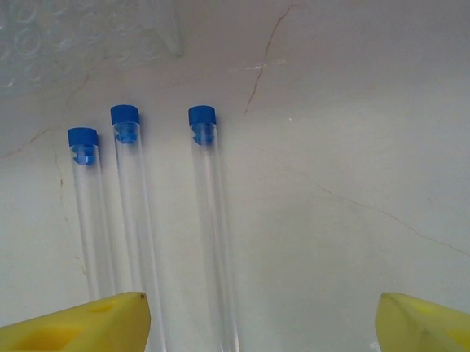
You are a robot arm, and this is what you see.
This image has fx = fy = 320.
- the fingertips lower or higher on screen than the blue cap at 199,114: lower
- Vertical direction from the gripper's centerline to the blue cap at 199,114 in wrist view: up
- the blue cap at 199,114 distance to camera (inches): 7
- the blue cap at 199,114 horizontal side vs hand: left
